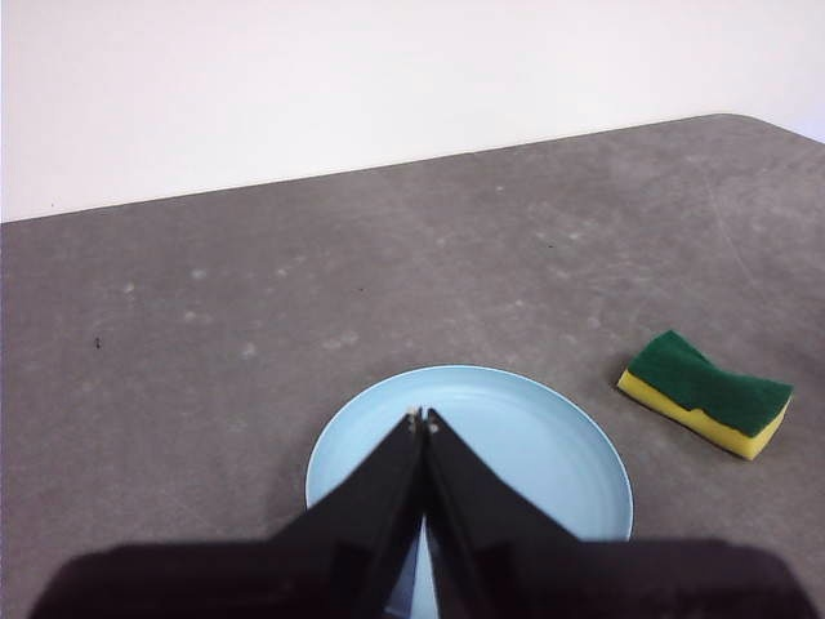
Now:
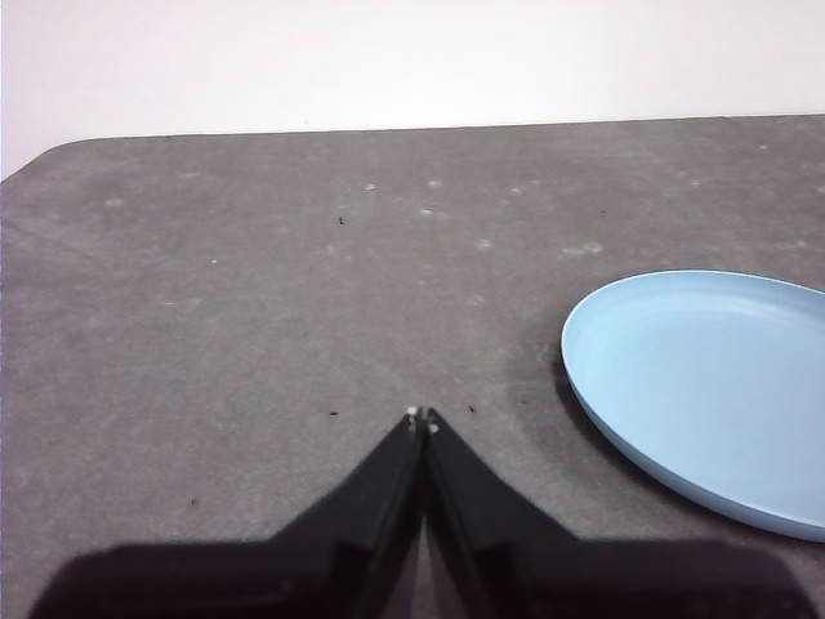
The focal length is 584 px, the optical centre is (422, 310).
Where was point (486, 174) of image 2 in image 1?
[252, 254]
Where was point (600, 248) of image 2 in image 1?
[356, 336]
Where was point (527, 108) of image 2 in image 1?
[291, 164]
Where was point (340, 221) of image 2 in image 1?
[97, 343]
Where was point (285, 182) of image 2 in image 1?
[32, 295]
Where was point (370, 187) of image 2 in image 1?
[129, 289]
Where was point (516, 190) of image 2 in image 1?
[281, 272]
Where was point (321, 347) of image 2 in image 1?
[81, 523]
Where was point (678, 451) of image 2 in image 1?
hidden
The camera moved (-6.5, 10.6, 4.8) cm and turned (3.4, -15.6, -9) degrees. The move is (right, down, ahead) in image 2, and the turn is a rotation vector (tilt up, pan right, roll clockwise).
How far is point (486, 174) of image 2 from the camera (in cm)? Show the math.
Same point in image 1: (252, 254)
Lens distortion: small
Corrected for the turn = (252, 254) rotated by (-3.4, 15.6, 9) degrees = (423, 278)
Disparity in y = 278 - 174 = 104 px
Pixels from centre = 278 - 310 = -32 px
Depth = (focal length * move down - pixels from centre * move ahead) / disparity = (584 * 10.6 - (-32) * 4.8) / 104 = (6190.4 - (-153.6)) / 104 = 6344 / 104 = 61.0 cm
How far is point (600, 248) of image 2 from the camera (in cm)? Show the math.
Same point in image 1: (356, 336)
Lens distortion: small
Corrected for the turn = (356, 336) rotated by (-3.4, 15.6, 9) degrees = (509, 373)
Disparity in y = 373 - 248 = 125 px
Pixels from centre = 373 - 310 = 63 px
Depth = (focal length * move down - pixels from centre * move ahead) / disparity = (584 * 10.6 - 63 * 4.8) / 125 = (6190.4 - 302.4) / 125 = 5888 / 125 = 47.1 cm
